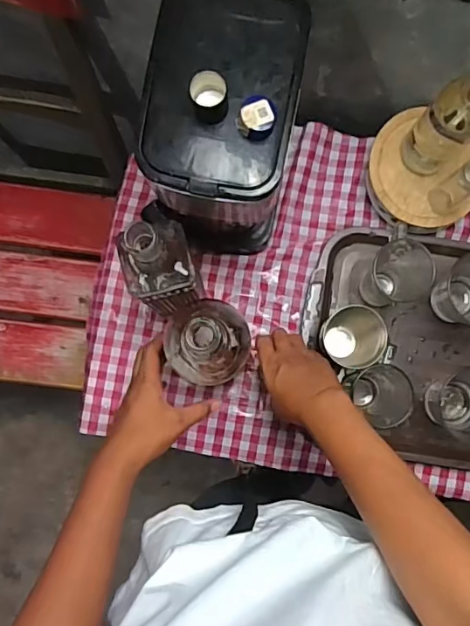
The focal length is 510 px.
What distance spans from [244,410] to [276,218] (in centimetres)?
26.5

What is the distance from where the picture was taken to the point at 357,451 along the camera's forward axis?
444 millimetres

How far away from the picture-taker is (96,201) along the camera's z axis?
98.7 cm

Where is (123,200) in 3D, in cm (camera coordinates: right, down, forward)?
(-14.8, -15.0, 70.8)

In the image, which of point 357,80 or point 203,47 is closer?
point 203,47

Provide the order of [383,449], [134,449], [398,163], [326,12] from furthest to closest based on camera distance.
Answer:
[398,163], [326,12], [134,449], [383,449]

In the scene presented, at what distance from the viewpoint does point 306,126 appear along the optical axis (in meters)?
0.699

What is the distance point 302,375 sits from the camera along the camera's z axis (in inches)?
21.13

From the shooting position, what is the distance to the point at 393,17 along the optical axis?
54.1cm

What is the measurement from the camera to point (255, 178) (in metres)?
0.456

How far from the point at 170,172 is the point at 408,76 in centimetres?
36.0

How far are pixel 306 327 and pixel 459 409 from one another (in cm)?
23.5

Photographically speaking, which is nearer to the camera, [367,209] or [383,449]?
[383,449]

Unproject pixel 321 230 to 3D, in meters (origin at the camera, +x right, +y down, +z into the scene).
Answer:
(0.120, -0.111, 0.698)

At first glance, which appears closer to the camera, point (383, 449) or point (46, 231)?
point (383, 449)

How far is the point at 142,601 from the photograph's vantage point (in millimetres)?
376

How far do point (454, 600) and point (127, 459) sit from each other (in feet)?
0.993

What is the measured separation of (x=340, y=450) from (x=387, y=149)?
40.4cm

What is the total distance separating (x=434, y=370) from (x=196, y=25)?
499 millimetres

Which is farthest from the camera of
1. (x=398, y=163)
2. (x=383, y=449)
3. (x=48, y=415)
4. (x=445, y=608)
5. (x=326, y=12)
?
(x=48, y=415)

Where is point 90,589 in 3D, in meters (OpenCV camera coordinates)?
(-0.123, 0.238, 0.427)

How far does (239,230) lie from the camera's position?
2.222 ft

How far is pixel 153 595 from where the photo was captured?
1.248ft
